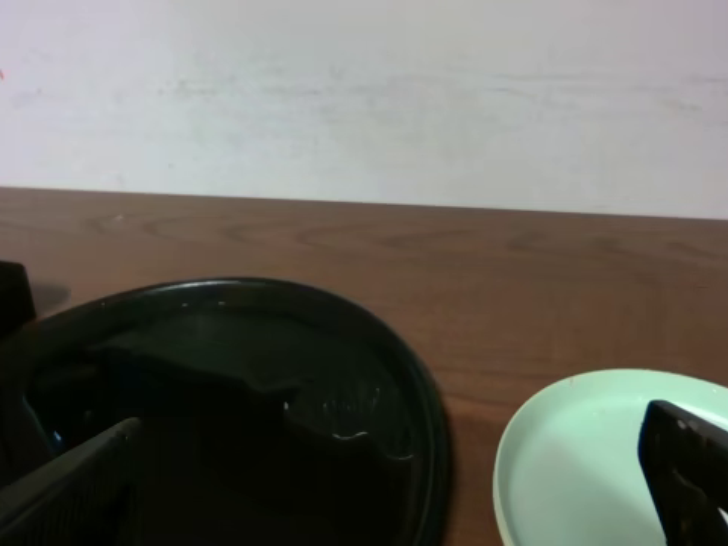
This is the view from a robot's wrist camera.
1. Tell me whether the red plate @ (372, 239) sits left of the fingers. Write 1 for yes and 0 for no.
This image doesn't seem to have a red plate in it.
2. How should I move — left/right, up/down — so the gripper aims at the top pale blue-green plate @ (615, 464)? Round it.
Shift it 13 centimetres right and 15 centimetres down.
